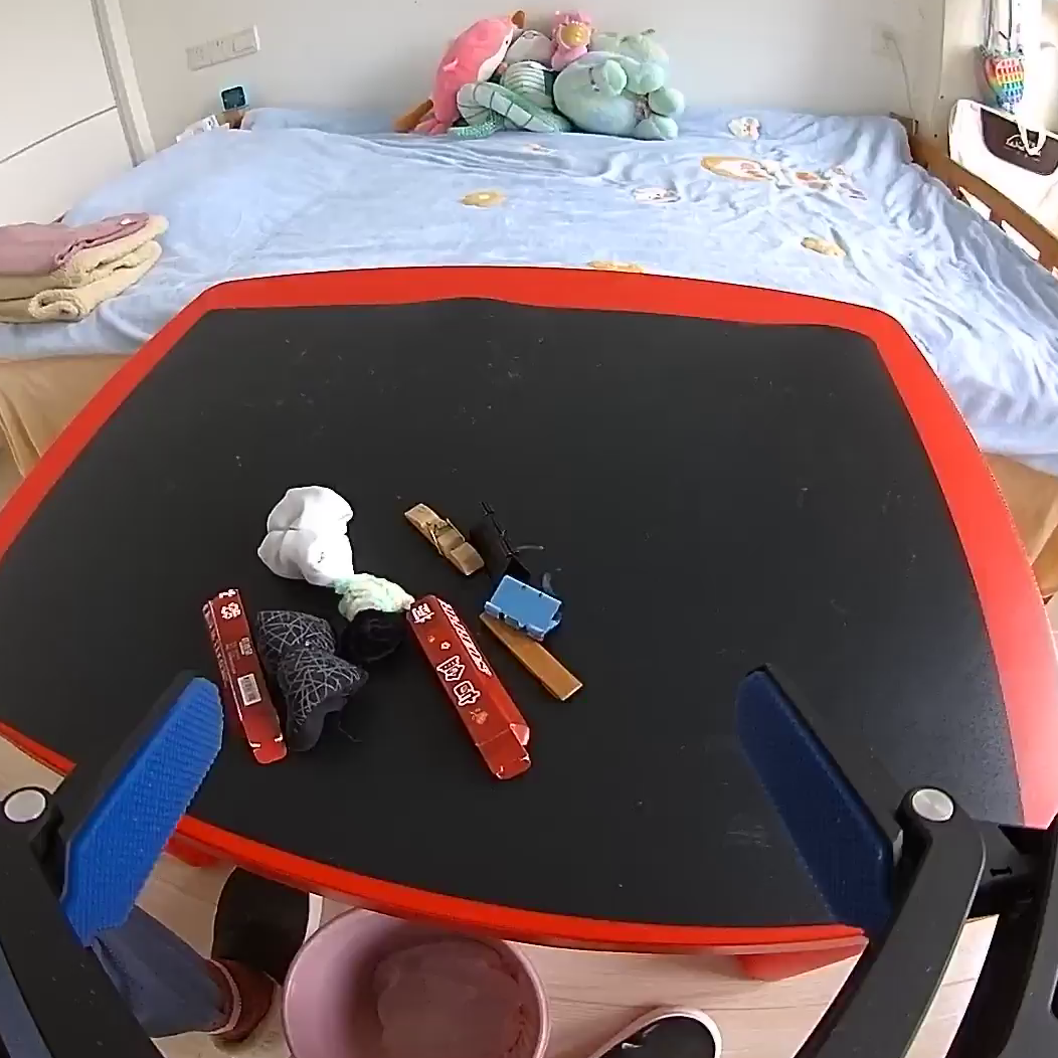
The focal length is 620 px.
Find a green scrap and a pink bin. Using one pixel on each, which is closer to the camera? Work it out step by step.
Green scrap: at (373, 595), depth: about 29.1 cm
Pink bin: at (414, 1017), depth: about 46.9 cm
Compare the depths: 29.1 < 46.9
Closer: green scrap
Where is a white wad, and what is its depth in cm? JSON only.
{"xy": [309, 534], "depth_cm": 30.1}
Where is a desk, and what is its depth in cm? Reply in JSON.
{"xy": [676, 454], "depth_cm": 36.2}
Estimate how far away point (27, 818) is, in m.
0.060
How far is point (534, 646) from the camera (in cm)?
27.7
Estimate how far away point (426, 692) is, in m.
0.271
